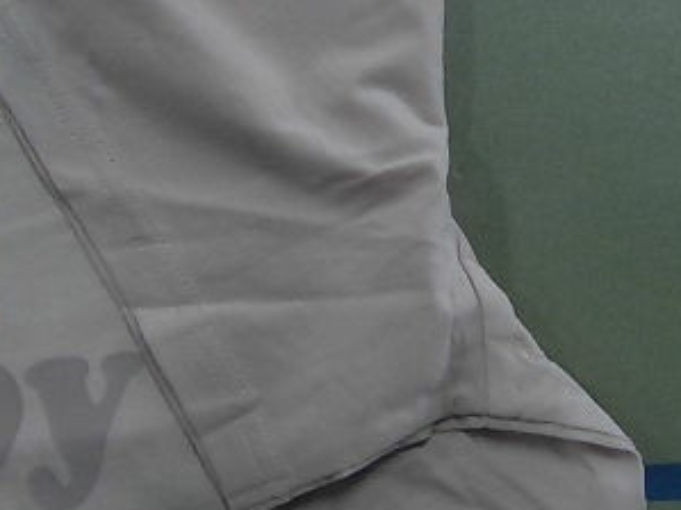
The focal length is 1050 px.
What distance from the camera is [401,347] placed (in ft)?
0.976

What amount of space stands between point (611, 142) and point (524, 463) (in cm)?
9.4

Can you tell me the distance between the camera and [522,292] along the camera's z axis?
0.300 m

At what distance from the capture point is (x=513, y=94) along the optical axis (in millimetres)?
305

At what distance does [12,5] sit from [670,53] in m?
0.202

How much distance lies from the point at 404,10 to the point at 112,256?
114mm

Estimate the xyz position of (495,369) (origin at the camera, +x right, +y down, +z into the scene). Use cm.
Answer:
(4.3, 3.2, 29.3)

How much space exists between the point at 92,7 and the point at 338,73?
81 mm

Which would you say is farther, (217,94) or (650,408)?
(217,94)

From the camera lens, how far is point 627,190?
29.7 cm

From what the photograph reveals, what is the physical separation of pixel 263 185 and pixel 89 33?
0.074 meters

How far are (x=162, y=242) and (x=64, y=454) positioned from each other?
67 millimetres

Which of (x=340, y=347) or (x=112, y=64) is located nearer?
(x=340, y=347)

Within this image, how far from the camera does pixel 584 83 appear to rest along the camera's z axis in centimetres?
30.2

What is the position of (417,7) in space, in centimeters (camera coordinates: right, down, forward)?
(2.3, -7.4, 31.2)

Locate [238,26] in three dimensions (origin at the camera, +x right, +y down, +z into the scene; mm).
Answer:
(-31, -70, 320)

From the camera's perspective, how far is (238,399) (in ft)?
1.005

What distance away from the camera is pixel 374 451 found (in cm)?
29.8

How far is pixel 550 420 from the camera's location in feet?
0.950

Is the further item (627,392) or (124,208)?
(124,208)

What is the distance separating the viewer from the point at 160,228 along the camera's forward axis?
31.7 centimetres
